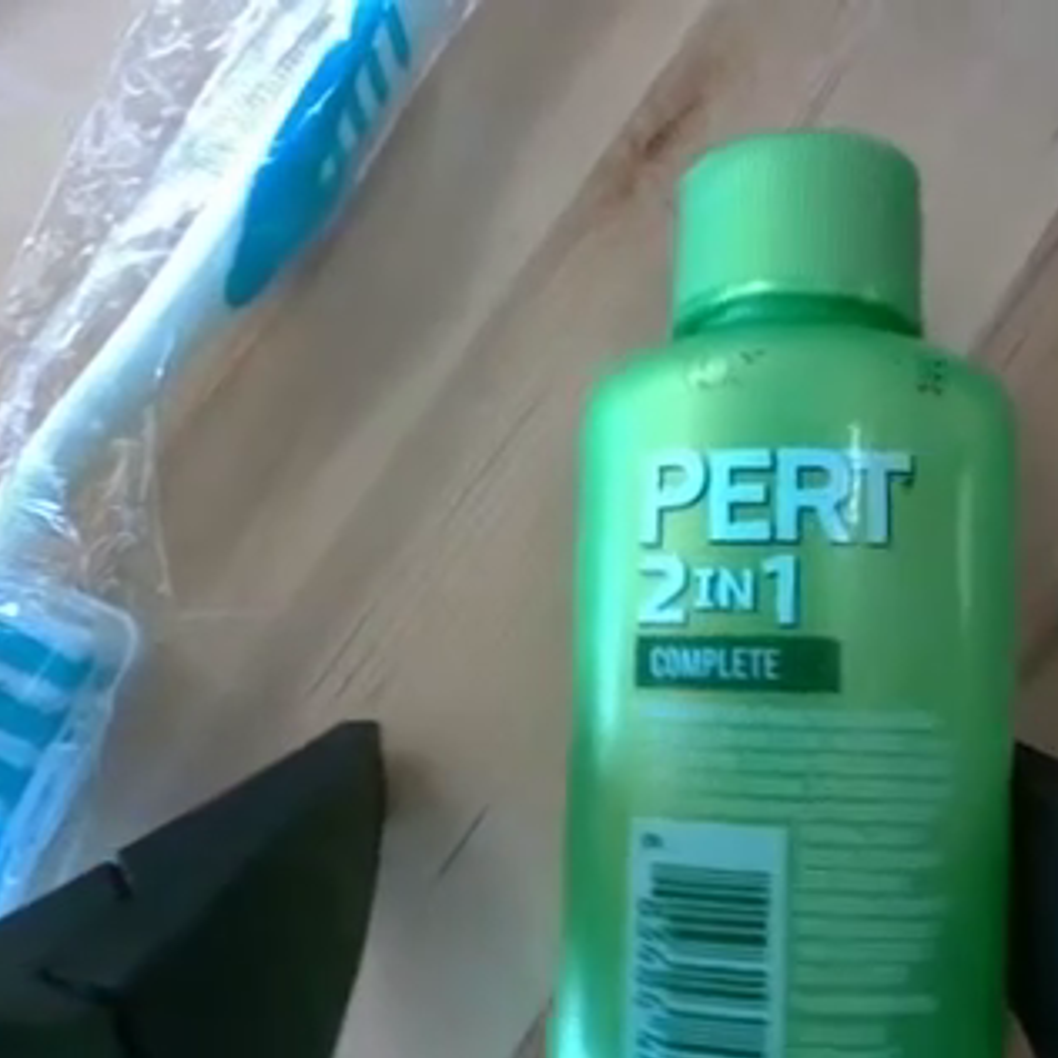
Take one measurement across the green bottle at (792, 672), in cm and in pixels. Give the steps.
Physical span ≈ 3.4 cm
Endpoints: (577, 663), (1012, 682)
Span in pixels = √((1012 - 577)² + (682 - 663)²) = 435 px
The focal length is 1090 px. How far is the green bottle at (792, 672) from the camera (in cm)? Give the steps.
Depth = focal length · physical span / span in pixels = 1090 · 3.4 / 435 = 8.5 cm
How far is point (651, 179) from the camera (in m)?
0.104
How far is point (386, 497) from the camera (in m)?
0.101
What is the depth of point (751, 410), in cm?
8.0
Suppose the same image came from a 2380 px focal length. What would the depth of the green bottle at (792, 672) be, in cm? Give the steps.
Depth = focal length · physical span / span in pixels = 2380 · 3.4 / 435 = 18.6 cm
